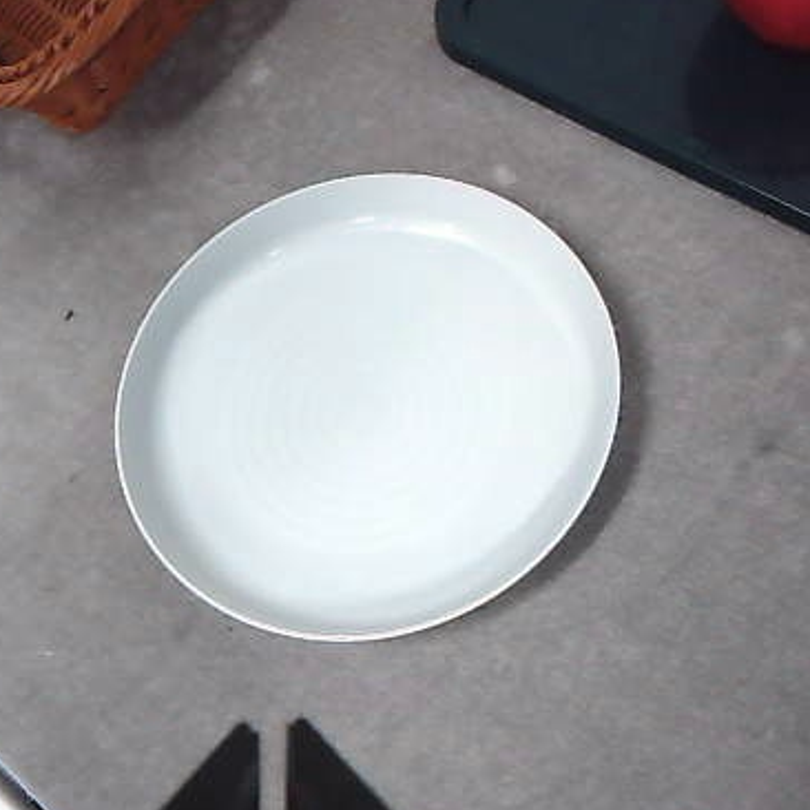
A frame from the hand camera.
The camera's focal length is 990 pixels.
Please work out how wide the plate @ (x=368, y=403) is. (Unit: cm) Reply in plain English.

The width of the plate @ (x=368, y=403) is 18.4 centimeters.

How far from the camera would you say the plate @ (x=368, y=403) is, in cm? Reply in plain English.

The z-distance from the camera to the plate @ (x=368, y=403) is 37.5 centimeters.

